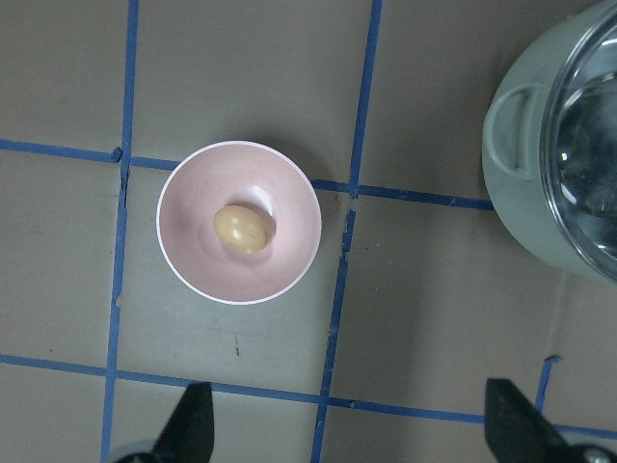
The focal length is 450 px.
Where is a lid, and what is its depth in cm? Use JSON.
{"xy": [579, 135], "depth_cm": 41.3}
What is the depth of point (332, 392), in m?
0.502
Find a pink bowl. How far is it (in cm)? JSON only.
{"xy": [247, 174], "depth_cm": 45.0}
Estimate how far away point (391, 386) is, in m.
0.500
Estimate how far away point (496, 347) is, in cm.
49.1
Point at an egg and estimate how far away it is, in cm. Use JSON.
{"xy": [238, 227], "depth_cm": 43.5}
